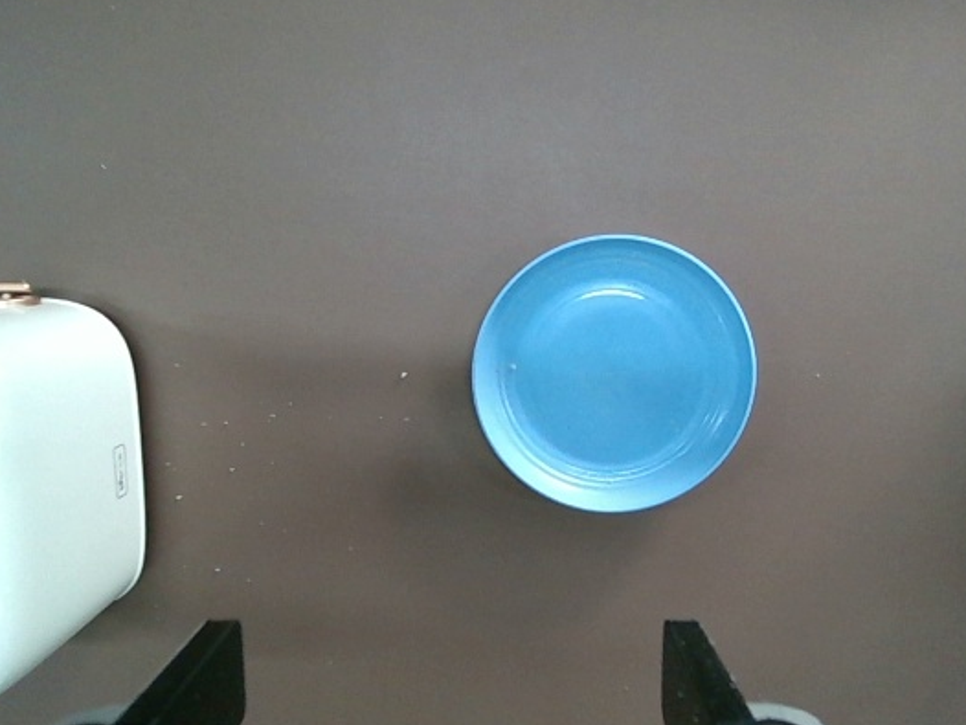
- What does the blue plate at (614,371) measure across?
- 20.0 centimetres.
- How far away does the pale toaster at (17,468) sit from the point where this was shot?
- 39.0 centimetres.
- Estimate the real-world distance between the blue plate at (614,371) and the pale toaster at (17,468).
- 37.5 centimetres.
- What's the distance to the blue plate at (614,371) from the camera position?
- 51.5 centimetres.
